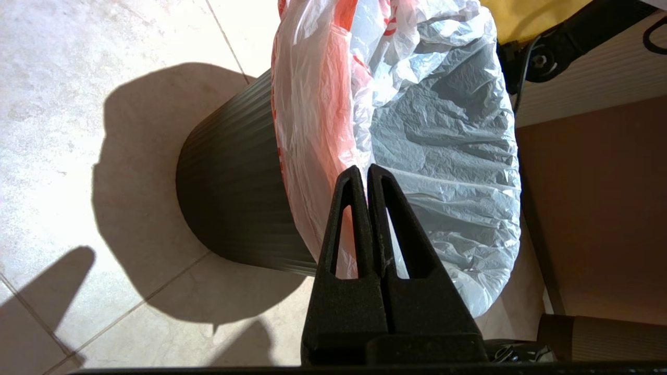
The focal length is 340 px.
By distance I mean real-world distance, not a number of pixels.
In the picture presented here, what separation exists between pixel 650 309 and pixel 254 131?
1.368 metres

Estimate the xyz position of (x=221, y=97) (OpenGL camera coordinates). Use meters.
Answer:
(-0.140, 0.117, -0.416)

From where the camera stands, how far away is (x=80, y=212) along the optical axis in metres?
0.301

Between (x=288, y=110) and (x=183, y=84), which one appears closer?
(x=288, y=110)

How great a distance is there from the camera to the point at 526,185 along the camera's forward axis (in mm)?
1090

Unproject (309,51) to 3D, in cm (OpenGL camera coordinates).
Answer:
(-1.1, 5.9, -14.1)

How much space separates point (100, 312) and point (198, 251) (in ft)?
0.335

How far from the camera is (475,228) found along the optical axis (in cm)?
29.2

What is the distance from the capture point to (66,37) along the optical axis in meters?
0.309

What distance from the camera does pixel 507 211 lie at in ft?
0.927

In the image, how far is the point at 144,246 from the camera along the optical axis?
335mm

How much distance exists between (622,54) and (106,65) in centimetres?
82.5

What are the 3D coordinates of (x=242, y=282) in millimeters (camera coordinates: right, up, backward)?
(-111, -108, -405)

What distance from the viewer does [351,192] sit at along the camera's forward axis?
11.4cm

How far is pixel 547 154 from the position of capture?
1.008 m

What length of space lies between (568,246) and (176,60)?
123.2cm

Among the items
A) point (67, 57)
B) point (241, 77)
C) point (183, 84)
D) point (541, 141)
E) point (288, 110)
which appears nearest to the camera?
point (288, 110)

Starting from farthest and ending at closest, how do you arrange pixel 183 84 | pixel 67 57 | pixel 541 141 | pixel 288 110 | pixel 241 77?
pixel 541 141, pixel 241 77, pixel 183 84, pixel 67 57, pixel 288 110

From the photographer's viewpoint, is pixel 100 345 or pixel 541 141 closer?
pixel 100 345

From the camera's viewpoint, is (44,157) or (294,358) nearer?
(44,157)

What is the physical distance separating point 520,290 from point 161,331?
1.061m

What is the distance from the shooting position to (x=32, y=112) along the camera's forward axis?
0.937ft

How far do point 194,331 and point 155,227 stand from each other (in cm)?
11.9
